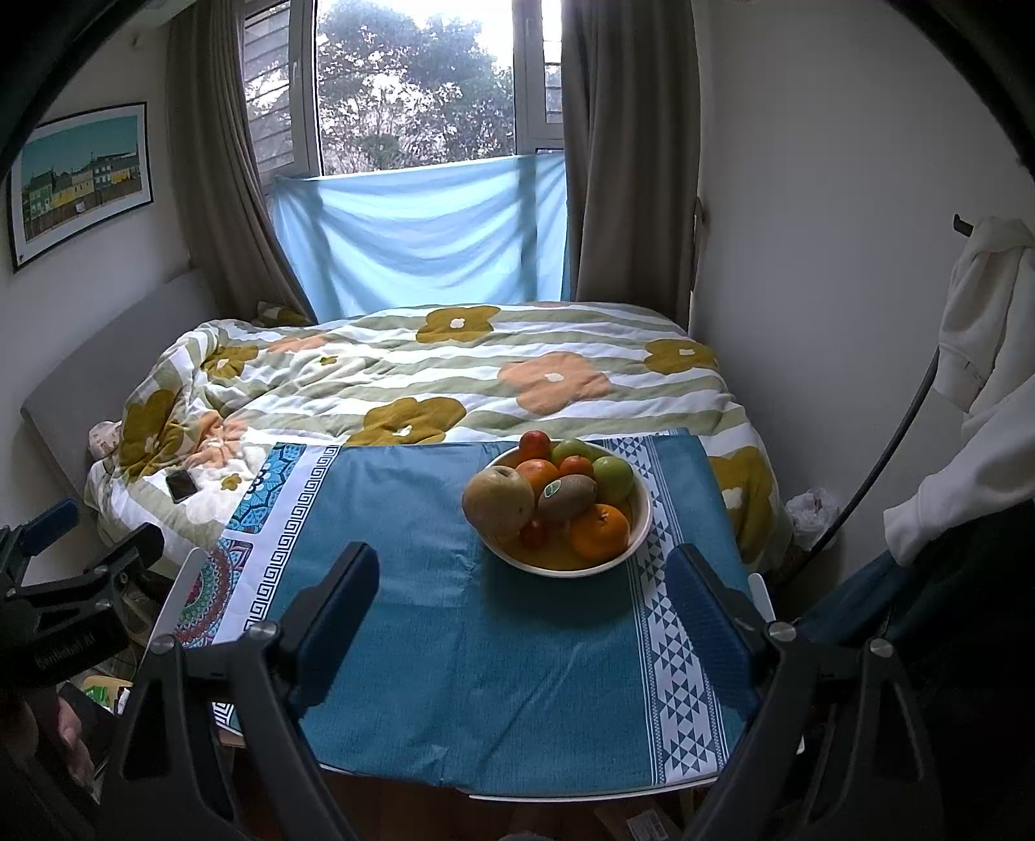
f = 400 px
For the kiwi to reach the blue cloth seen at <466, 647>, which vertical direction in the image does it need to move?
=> down
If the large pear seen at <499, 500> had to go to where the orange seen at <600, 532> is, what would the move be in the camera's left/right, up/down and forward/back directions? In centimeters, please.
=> right by 9.8 centimeters, down by 3.3 centimeters, back by 0.1 centimeters
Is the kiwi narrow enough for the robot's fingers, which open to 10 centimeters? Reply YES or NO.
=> YES
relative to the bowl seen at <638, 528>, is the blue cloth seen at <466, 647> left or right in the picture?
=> left
